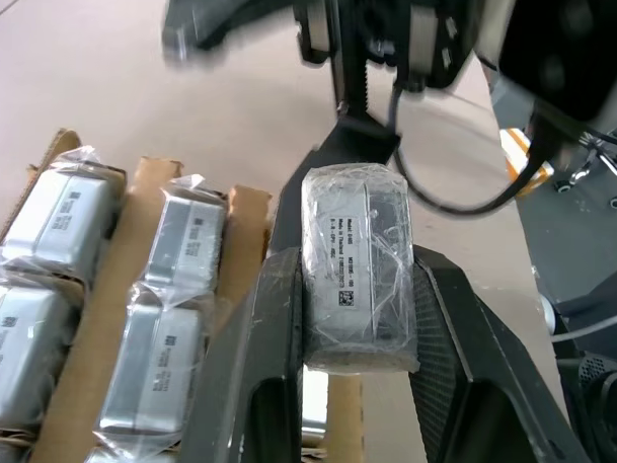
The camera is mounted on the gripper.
Need to know if pixel <20, 422> is further from the camera than pixel <102, 288>.
A) Yes B) No
B)
Need to know if pixel <136, 209> is further from the camera than pixel <351, 69>.
A) Yes B) No
A)
Need to know if pixel <10, 365> is further from the camera than pixel <382, 318>.
A) Yes B) No
A)
how far away is pixel <382, 318> from pixel <10, 365>
A) 2.4 cm B) 5.1 cm C) 10.8 cm
C)
Please tell me the depth of pixel <425, 426> as seen from the camera.
A) 7.3 cm B) 15.4 cm
A)
Could you work out the distance between pixel <136, 209> and pixel <351, 69>?
A) 5.3 cm B) 1.4 cm C) 2.8 cm D) 10.3 cm
D)
